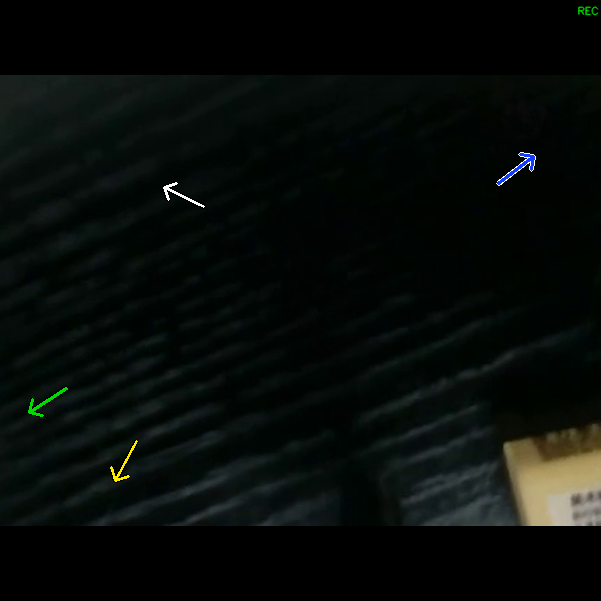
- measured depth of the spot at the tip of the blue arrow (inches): 5.4
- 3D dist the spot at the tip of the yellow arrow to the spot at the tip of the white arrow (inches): 2.2
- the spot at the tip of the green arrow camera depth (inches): 6.1
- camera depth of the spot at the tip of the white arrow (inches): 5.7
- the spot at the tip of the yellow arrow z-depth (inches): 6.1
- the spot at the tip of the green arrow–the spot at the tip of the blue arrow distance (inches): 3.9
